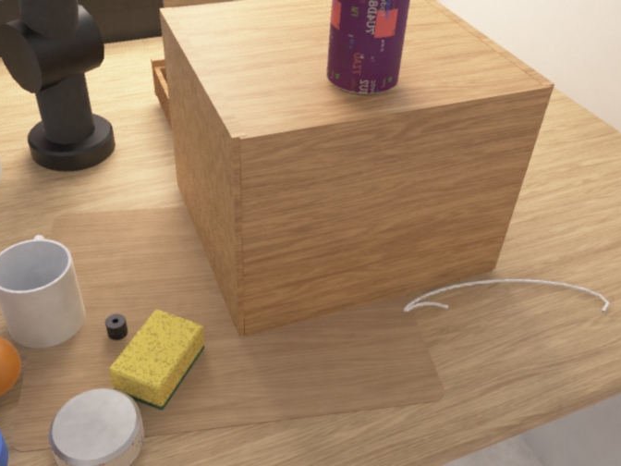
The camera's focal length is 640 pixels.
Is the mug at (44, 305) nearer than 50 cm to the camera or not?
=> No
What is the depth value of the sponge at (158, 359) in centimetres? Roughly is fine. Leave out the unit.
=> 66
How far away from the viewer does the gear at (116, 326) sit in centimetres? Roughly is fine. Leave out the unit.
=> 72
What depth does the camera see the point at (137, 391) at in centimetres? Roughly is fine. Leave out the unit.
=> 66
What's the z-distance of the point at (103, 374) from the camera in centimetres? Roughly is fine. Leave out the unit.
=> 69
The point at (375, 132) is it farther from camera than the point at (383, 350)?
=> No
